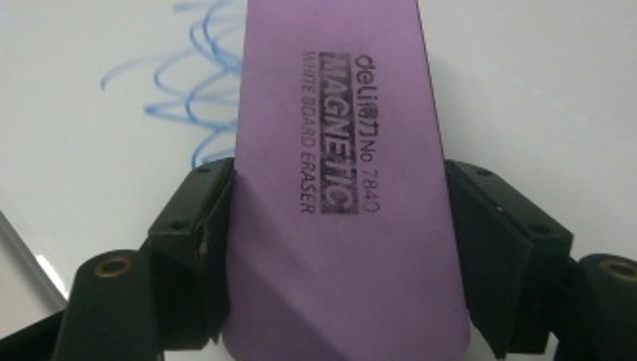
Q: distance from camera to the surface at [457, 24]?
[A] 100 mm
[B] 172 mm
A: [B] 172 mm
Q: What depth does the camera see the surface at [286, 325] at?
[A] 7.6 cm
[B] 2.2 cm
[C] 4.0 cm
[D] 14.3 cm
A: [A] 7.6 cm
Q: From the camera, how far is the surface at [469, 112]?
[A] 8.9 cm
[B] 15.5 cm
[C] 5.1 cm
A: [B] 15.5 cm
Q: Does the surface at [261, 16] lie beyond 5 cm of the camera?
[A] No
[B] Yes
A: [B] Yes
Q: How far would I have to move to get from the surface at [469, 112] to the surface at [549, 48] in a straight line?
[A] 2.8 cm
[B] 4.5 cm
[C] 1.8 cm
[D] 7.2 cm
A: [B] 4.5 cm
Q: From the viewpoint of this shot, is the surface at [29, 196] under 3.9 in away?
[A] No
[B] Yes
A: [A] No
